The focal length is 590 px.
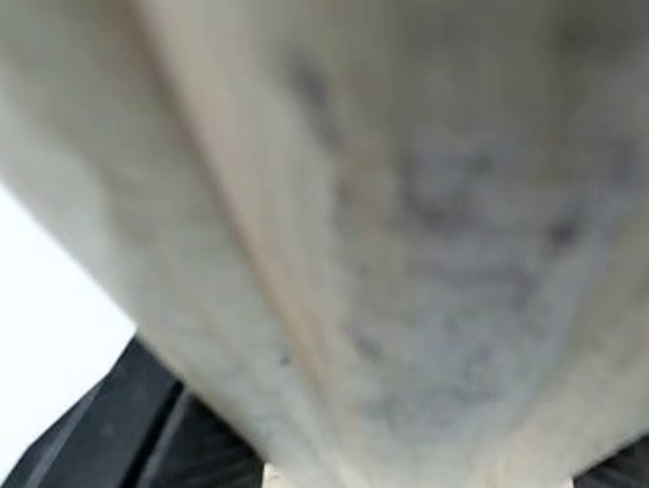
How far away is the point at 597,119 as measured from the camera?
0.036 m

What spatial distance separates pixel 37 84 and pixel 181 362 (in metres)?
0.030

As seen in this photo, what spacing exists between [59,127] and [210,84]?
0.011 m

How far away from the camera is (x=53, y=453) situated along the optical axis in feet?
0.214

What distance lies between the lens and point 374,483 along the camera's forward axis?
7.5 cm

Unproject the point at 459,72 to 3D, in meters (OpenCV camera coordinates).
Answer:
(0.008, -0.011, 0.036)

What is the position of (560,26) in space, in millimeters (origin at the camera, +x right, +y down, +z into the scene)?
(14, -13, 34)

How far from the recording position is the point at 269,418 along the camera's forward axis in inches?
2.66

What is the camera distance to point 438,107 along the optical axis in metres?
0.037

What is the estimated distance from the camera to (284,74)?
39 mm

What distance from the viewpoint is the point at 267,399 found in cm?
6.4

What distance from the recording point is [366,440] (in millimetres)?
65

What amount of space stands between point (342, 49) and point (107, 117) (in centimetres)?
1.7

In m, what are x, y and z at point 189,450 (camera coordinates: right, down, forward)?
(-0.014, 0.022, 0.066)

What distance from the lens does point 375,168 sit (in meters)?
0.040

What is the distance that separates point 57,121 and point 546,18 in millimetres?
33
